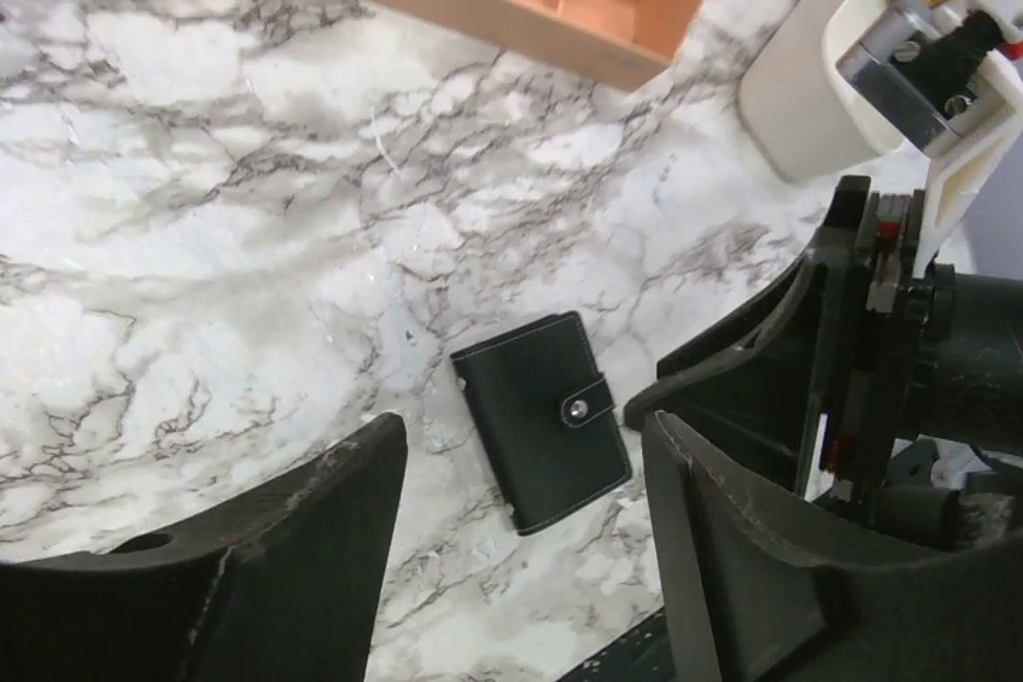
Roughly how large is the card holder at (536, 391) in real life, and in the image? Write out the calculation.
True span ≈ 10.3 cm
Edges: (512, 331), (581, 506)
Span in pixels = √((581 - 512)² + (506 - 331)²) = 188 px
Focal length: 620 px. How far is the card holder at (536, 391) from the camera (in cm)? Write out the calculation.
Depth = focal length × true span / span in pixels = 620 × 10.3 / 188 = 34.0 cm
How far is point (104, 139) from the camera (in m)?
0.255
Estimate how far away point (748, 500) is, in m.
0.090
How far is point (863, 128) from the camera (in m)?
0.412
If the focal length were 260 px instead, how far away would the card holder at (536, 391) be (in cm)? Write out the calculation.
Depth = focal length × true span / span in pixels = 260 × 10.3 / 188 = 14.2 cm
